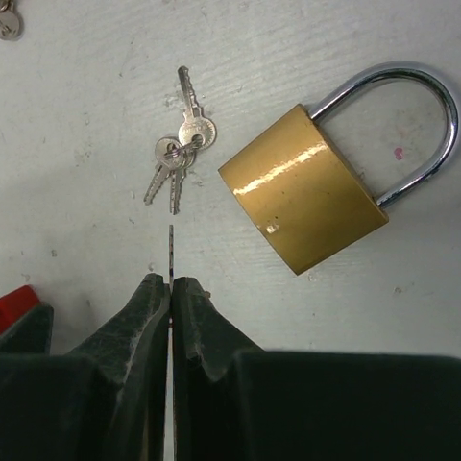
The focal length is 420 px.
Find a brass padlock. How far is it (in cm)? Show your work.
Location: (312, 208)
Opposite edges: (311, 106), (390, 204)
Size in the image = sqrt((390 - 311)^2 + (204 - 106)^2) = 126 px
Real size: about 5.8 cm
Distance = focal length * real size / size in the image = 420 * 5.8 / 126 = 19.3 cm
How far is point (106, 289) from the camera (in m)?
0.28
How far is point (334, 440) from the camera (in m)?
0.03
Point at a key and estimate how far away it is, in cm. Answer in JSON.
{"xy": [197, 125], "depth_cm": 22.1}
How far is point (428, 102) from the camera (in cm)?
17.6
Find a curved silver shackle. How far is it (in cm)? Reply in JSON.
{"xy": [392, 71], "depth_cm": 17.4}
